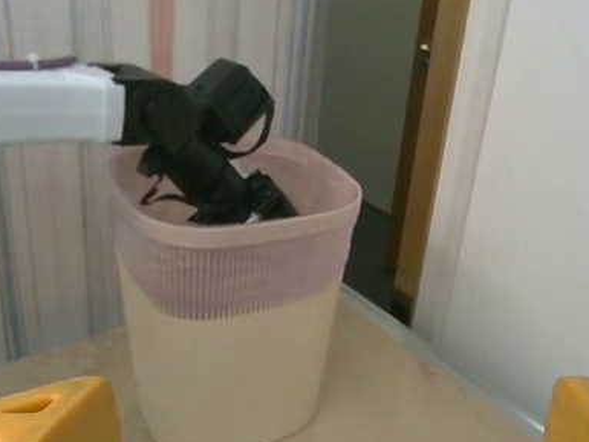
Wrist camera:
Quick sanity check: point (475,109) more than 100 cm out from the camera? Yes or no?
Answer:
no
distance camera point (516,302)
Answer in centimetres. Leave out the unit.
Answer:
85.0
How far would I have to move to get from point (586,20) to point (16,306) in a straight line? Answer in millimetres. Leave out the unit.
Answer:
833
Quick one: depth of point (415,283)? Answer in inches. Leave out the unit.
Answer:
39.8
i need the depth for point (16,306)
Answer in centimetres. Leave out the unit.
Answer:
86.2
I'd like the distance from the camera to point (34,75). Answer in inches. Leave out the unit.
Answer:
17.7
